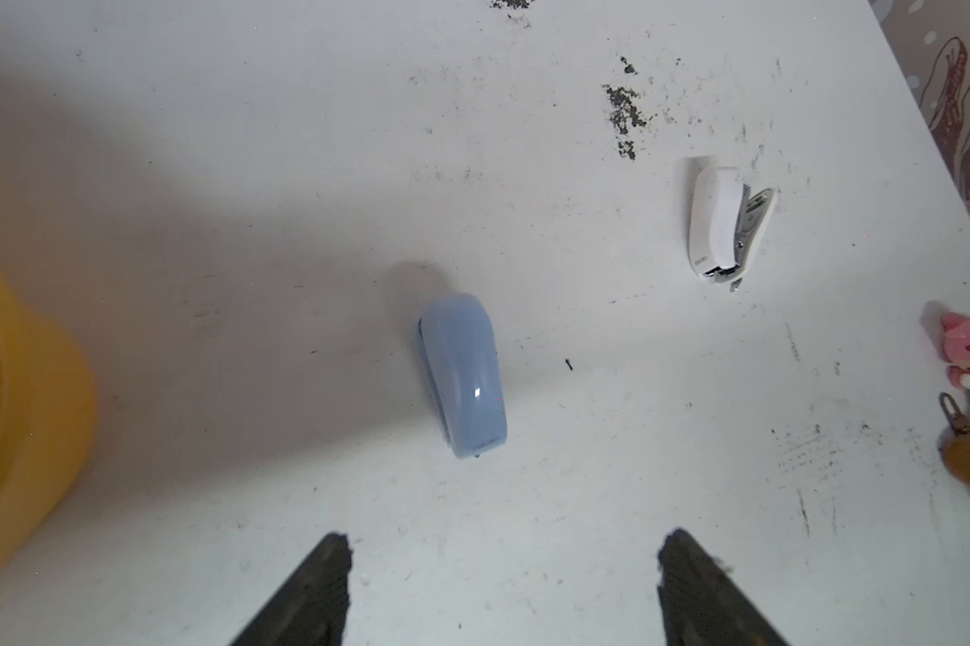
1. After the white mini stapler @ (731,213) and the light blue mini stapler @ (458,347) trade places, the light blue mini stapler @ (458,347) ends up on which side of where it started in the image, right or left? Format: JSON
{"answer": "right"}
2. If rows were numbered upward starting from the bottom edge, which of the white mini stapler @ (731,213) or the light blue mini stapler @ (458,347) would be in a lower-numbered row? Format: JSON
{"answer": "the light blue mini stapler"}
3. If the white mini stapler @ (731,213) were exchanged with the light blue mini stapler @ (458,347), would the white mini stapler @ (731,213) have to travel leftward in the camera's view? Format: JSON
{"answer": "yes"}
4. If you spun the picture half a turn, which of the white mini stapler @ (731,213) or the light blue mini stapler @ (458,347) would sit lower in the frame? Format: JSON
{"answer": "the white mini stapler"}
